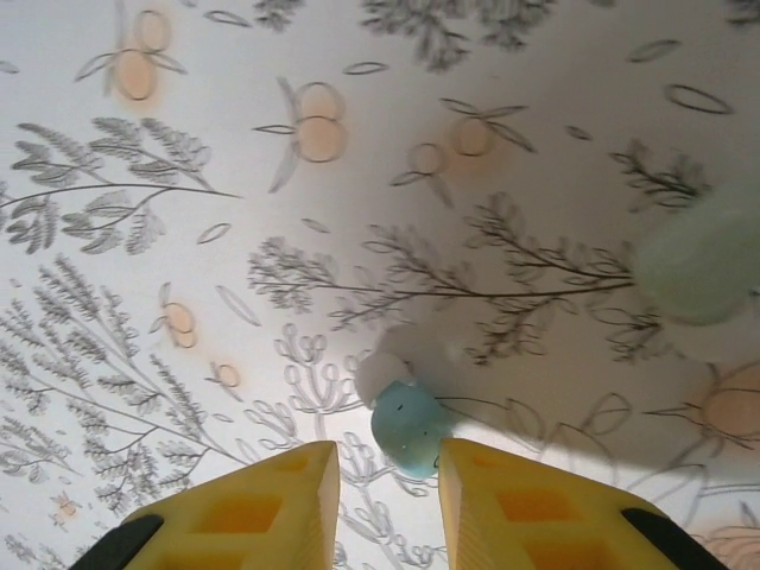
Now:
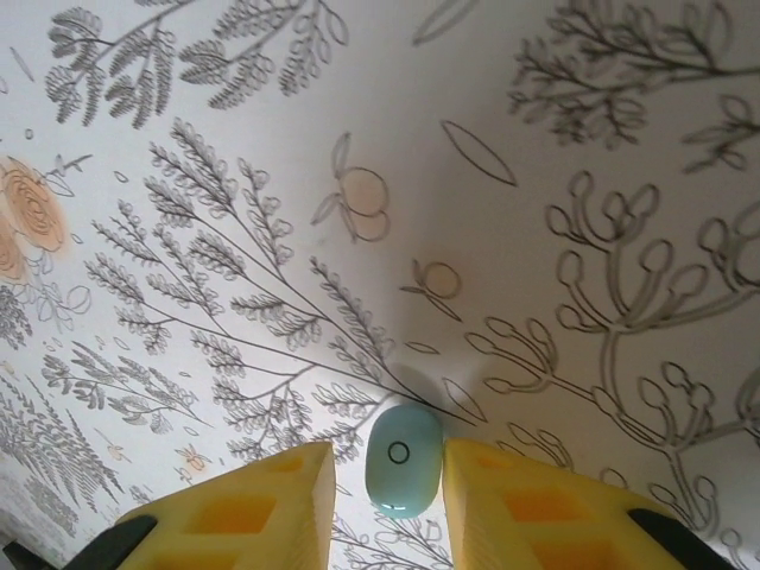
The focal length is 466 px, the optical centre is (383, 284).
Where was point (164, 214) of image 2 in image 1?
[48, 313]
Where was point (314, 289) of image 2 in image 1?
[153, 374]
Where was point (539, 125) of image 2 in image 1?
[263, 296]
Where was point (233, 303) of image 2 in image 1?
[98, 380]
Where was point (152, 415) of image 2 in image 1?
[31, 467]
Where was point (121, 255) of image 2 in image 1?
[11, 338]
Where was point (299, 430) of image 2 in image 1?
[149, 477]
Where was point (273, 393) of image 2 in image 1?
[129, 448]
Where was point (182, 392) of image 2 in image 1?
[58, 447]
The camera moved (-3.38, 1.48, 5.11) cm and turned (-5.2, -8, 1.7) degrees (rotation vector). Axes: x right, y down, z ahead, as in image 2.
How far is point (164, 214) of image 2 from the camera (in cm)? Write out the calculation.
In image 1: (48, 313)
Lens distortion: small
Without the rotation = (48, 313) rotated by (5.2, 8, -1.7) degrees = (139, 278)
Disparity in y = 278 - 214 = 64 px
Pixels from centre = 278 - 284 = -6 px
Depth = (focal length × move down - pixels from centre × move ahead) / disparity = (466 × 1.48 - (-6) × 5.11) / 64 = (689.68 - (-30.66)) / 64 = 720.34 / 64 = 11.3 cm
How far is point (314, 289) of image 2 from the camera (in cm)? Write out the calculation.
In image 1: (153, 374)
Lens distortion: small
Without the rotation = (153, 374) rotated by (5.2, 8, -1.7) degrees = (234, 332)
Disparity in x = 234 - 314 = -80 px
Pixels from centre = 234 - 383 = -149 px
Depth = (focal length × move right - pixels from centre × move ahead) / disparity = (466 × (-3.38) - (-149) × 5.11) / (-80) = (-1575.08 - (-761.39)) / (-80) = -813.69 / (-80) = 10.2 cm
